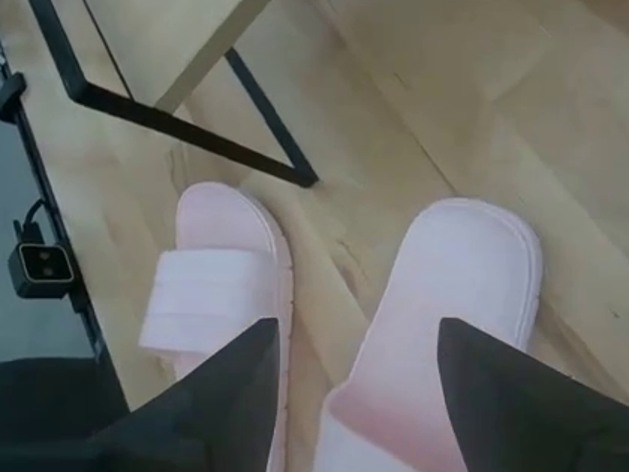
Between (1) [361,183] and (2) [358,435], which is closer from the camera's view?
(2) [358,435]

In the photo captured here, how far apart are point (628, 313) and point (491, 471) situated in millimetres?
193

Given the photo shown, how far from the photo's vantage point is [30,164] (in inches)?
21.89

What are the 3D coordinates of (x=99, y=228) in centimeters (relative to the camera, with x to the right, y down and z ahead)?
(-20.6, -0.7, 47.0)

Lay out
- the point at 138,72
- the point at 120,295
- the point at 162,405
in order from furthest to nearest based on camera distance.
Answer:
the point at 120,295
the point at 138,72
the point at 162,405

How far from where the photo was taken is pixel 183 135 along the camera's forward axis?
236 millimetres

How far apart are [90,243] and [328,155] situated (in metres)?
0.273

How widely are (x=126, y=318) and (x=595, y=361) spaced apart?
0.364 m

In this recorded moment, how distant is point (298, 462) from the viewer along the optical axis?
12.66 inches

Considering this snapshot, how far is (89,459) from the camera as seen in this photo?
34 millimetres

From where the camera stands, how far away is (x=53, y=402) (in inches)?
24.33

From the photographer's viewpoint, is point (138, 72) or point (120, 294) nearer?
point (138, 72)

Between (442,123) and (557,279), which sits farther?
(442,123)

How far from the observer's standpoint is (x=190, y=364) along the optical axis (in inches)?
13.06

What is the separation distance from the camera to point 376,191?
0.313m

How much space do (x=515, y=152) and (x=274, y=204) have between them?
0.168m

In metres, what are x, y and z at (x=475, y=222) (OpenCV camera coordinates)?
(0.081, -0.007, 0.243)

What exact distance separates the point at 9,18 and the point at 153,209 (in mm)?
402

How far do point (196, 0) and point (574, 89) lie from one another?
19.5 cm

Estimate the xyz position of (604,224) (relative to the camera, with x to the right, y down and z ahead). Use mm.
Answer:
(146, -6, 241)

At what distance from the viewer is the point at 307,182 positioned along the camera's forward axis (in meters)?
0.330

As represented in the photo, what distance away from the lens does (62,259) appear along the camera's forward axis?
473 millimetres

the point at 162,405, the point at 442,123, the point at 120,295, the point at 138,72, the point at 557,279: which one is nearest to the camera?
the point at 162,405
